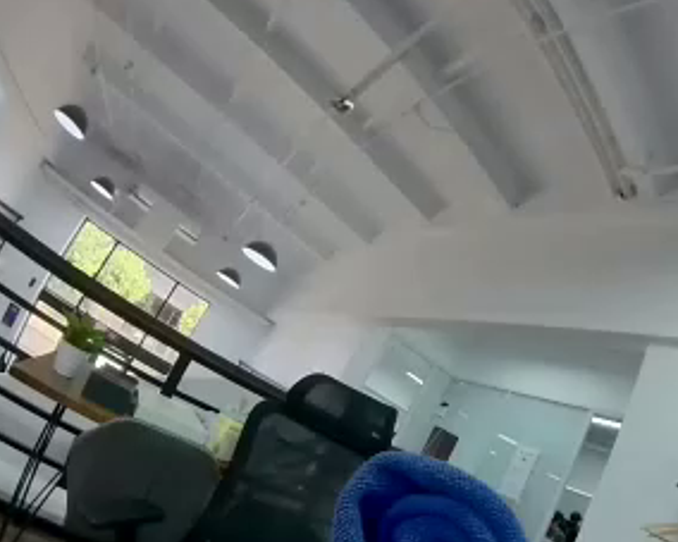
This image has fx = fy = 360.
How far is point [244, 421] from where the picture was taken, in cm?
Point [244, 421] sits about 110.9 centimetres away.
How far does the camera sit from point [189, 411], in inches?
That's 56.2 inches.
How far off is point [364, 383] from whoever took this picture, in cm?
Roughly 455.8 centimetres.
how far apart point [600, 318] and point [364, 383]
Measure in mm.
3302 millimetres
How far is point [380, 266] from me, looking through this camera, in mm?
4900 millimetres or so.
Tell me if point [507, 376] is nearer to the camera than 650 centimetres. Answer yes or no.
Yes.
